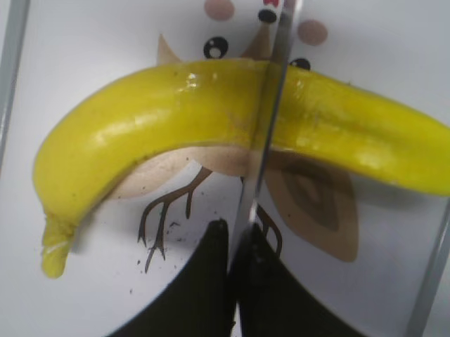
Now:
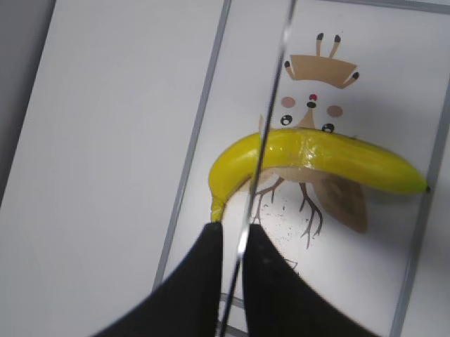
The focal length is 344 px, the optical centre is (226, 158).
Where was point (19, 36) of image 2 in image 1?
out of view
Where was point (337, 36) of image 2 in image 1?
out of view
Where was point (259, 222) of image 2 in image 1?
[163, 254]
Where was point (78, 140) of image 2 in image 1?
out of view
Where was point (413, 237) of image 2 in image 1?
[427, 259]
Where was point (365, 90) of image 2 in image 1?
out of view
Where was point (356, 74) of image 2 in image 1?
out of view
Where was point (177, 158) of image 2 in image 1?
out of view
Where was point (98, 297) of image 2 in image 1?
on the gripper
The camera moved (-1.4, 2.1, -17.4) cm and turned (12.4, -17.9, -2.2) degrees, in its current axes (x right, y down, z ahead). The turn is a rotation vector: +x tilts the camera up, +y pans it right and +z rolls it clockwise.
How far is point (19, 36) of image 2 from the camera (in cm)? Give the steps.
In image 1: out of view, so can't triangulate
Depth ≈ 41.1 cm
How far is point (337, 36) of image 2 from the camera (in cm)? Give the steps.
In image 1: out of view, so can't triangulate
Depth ≈ 32.0 cm
